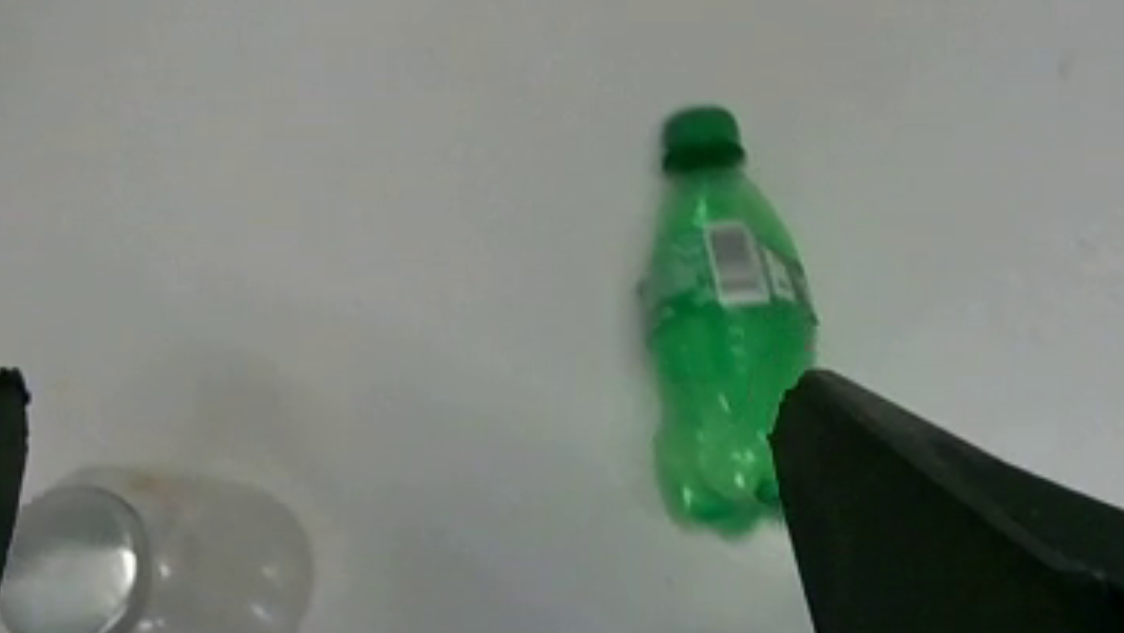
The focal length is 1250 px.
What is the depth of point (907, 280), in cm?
46.5
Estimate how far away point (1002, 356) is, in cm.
44.9
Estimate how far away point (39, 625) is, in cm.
39.2
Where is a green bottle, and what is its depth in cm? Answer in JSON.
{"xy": [726, 295], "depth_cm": 42.3}
